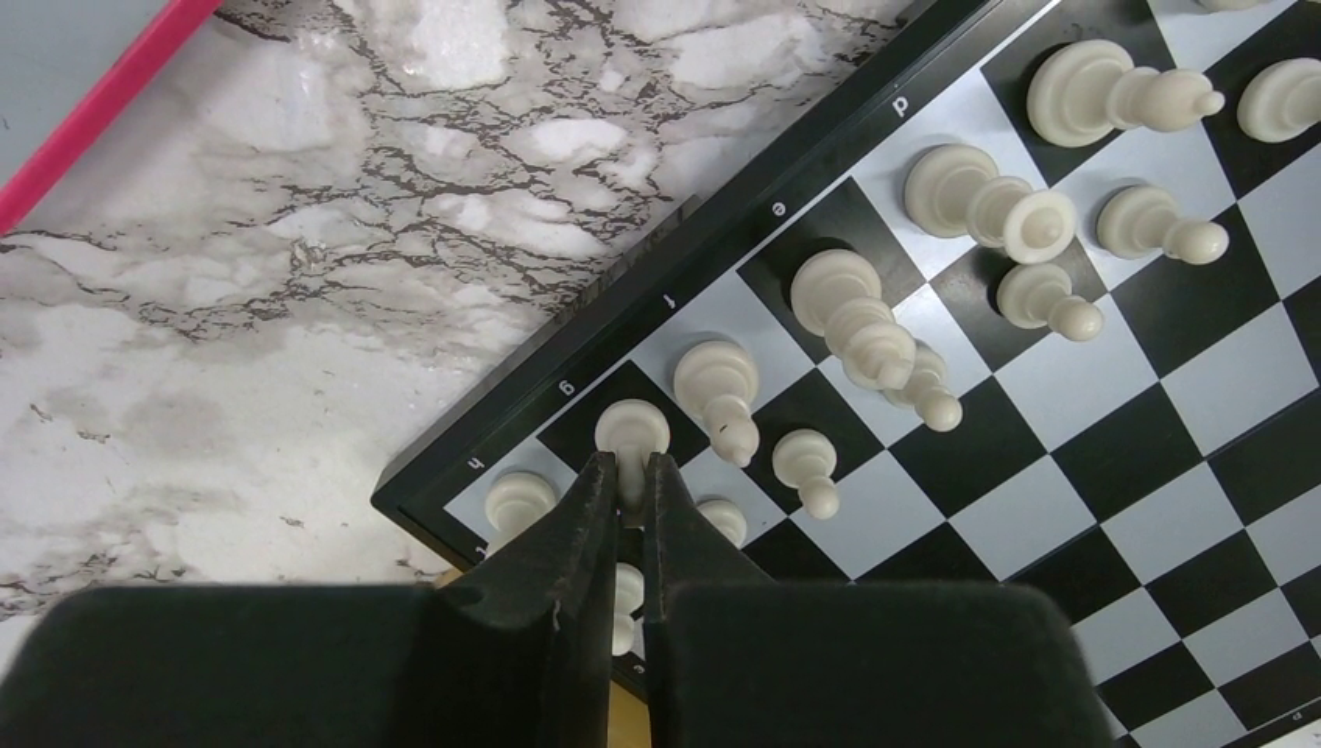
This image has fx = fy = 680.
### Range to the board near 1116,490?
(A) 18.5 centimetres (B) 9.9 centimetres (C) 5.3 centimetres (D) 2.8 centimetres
A

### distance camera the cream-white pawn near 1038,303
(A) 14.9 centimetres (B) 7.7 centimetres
A

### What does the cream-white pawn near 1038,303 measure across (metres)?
0.013 metres

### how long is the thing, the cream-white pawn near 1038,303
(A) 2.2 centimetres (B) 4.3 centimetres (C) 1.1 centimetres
A

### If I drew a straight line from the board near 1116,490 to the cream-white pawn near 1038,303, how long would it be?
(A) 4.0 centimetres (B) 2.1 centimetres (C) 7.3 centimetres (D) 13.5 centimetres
C

